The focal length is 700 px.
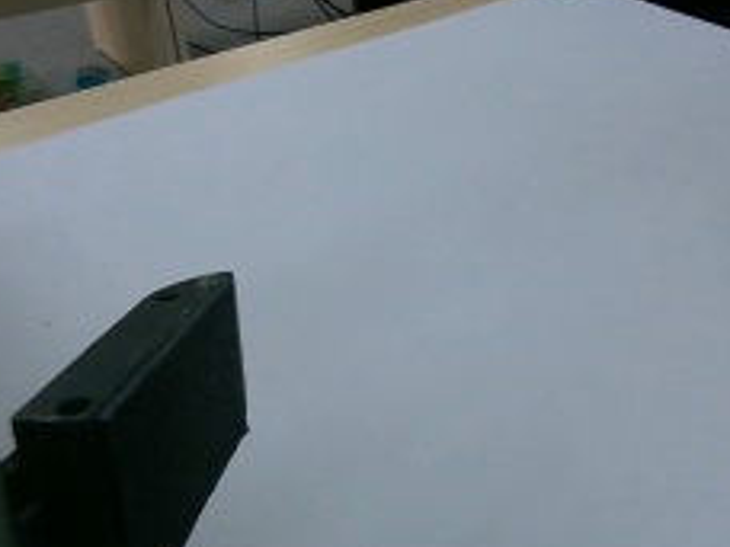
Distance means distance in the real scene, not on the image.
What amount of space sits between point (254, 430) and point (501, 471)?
91 mm

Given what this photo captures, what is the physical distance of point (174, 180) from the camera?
397 mm

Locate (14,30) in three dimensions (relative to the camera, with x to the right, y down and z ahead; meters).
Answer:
(-1.113, -0.783, 2.355)

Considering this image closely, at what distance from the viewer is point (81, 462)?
70mm

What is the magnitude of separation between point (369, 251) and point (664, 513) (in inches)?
6.99

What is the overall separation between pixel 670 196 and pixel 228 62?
14.42 inches

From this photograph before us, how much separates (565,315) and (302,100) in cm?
24.9

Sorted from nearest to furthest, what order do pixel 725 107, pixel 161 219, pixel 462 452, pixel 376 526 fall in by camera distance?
pixel 376 526, pixel 462 452, pixel 161 219, pixel 725 107

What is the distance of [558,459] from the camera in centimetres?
24.5

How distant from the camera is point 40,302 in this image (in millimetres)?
320

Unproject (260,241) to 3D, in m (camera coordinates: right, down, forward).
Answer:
(-0.049, -0.016, 0.349)

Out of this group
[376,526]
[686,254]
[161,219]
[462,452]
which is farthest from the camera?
[161,219]

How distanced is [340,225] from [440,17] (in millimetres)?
367

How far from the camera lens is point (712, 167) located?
39.3 centimetres

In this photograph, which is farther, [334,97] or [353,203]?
[334,97]

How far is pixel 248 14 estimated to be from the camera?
2349 millimetres

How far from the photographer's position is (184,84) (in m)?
0.540

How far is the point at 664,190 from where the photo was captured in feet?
1.235

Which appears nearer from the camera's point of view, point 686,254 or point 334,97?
point 686,254

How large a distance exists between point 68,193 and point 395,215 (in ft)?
0.572

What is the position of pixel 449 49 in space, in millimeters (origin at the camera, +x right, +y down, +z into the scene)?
(67, -174, 532)

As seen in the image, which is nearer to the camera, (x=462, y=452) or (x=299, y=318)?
(x=462, y=452)

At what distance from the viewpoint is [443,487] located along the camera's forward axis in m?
0.239
